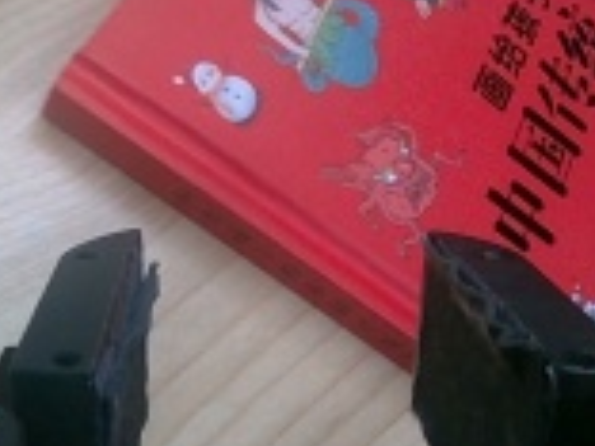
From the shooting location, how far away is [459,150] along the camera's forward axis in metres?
0.177

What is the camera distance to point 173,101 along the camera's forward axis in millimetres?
149

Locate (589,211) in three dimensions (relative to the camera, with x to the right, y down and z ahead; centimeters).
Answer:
(6.3, -0.2, 18.9)

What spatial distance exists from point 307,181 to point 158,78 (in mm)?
33

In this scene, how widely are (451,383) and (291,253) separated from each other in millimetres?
59

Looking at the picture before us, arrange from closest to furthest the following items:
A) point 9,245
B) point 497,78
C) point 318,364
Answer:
point 9,245
point 318,364
point 497,78

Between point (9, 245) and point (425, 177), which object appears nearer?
point (9, 245)

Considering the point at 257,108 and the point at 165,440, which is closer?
the point at 165,440

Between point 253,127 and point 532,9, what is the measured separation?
86 millimetres

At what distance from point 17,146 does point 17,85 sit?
0.012 metres

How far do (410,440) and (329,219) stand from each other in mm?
45

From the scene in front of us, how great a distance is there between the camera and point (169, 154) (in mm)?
145

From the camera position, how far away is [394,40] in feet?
0.590

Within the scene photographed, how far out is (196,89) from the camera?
0.152 metres

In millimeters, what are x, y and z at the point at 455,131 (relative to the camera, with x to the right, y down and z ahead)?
(32, -19, 179)

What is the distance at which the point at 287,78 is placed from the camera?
16.3cm

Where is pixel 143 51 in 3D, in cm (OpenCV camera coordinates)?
(-2.8, -3.1, 14.9)

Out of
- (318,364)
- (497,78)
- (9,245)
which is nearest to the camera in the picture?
(9,245)

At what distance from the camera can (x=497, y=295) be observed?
0.292 feet

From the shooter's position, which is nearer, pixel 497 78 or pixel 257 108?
pixel 257 108

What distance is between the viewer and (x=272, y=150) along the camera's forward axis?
155 millimetres

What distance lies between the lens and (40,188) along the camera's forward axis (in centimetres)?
14.2

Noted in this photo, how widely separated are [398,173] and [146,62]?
2.11 inches
